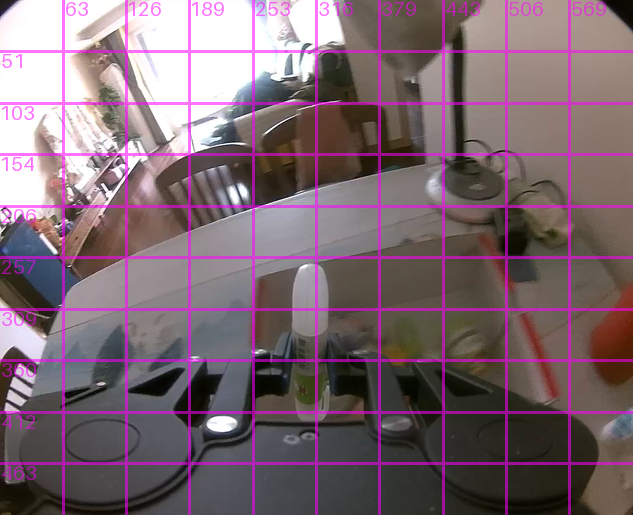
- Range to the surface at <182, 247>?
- 24.2 inches
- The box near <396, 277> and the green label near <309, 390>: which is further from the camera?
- the box
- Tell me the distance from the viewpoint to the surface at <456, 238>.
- 12.1 inches
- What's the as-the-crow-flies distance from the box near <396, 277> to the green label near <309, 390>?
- 9.9 inches
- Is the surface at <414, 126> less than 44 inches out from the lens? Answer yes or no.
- no
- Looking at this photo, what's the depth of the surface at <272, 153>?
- 37.1 inches
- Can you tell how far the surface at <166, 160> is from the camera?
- 142.1 inches
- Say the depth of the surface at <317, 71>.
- 62.5 inches
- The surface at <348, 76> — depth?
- 64.4 inches
